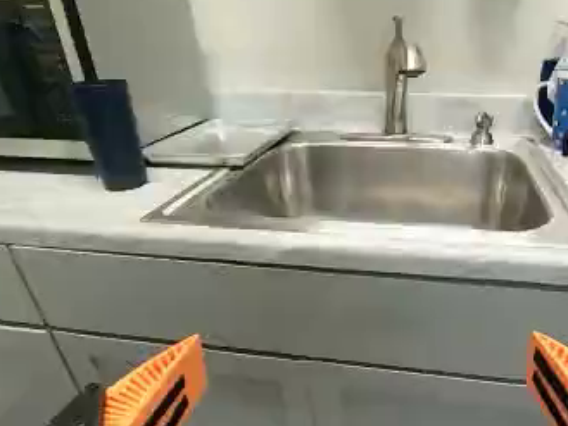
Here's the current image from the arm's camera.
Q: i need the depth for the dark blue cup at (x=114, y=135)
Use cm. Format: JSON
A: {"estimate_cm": 71.8}
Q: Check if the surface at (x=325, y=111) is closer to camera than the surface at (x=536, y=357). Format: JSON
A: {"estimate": false}
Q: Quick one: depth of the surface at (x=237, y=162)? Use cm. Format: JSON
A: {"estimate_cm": 82.1}
